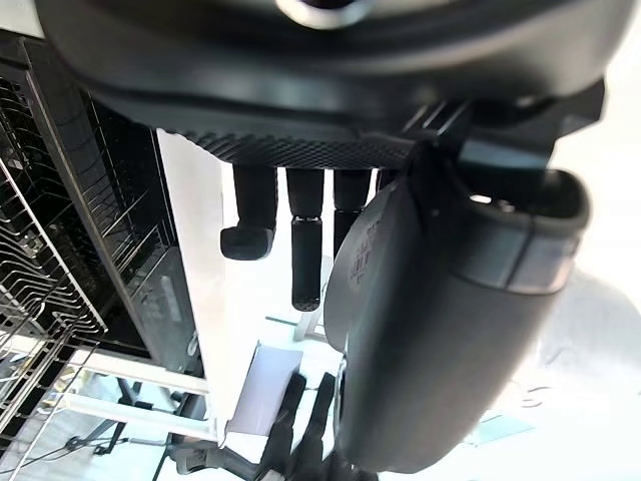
The camera sees the point at (29, 76) at a depth of 8 inches.
In this image, the depth of the point at (266, 215) is roughly 6 inches.
The point at (447, 130) and the point at (29, 76) sit about 12 inches from each other.
In camera coordinates, the point at (447, 130) has a depth of 2 inches.
The distance between the lens and the point at (538, 177) is 2 inches.
